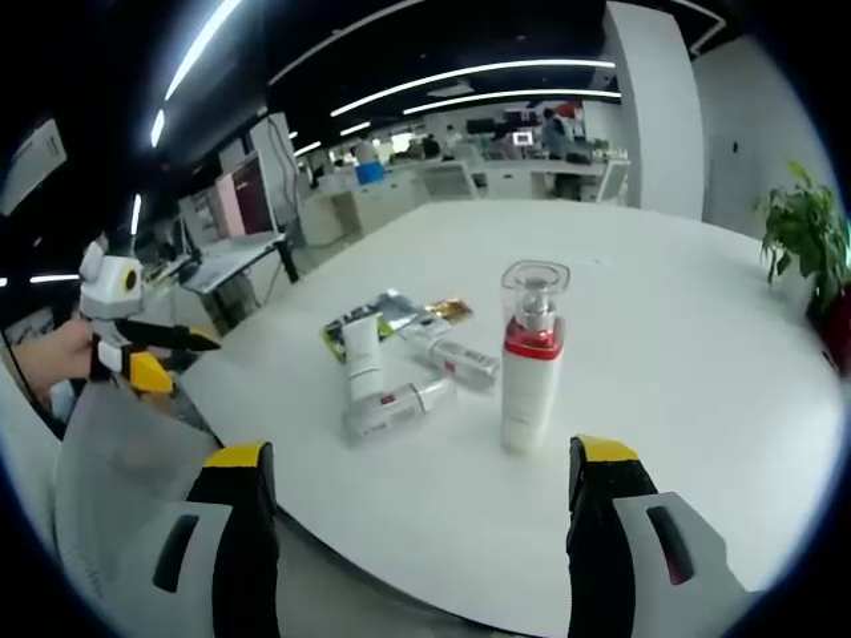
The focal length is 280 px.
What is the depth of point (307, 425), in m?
0.30
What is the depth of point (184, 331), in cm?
25.4
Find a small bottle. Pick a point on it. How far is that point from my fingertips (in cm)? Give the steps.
Where the fingertips would meet: at (443, 436), depth ≈ 12.8 cm
Small bottle: at (374, 415), depth ≈ 26.7 cm
Forward = object depth - fingertip depth = 26.7 - 12.8 = 13.9 cm
Right of the fingertips ≈ -5.7 cm
Down from the fingertips ≈ 3.8 cm
Straight-line distance = sqrt(forward^2 + right^2 + down^2) = sqrt(13.9^2 + (-5.7)^2 + 3.8^2) = 15.5 cm
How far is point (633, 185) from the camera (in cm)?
185.1
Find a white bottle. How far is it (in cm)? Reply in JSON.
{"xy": [533, 346], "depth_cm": 16.0}
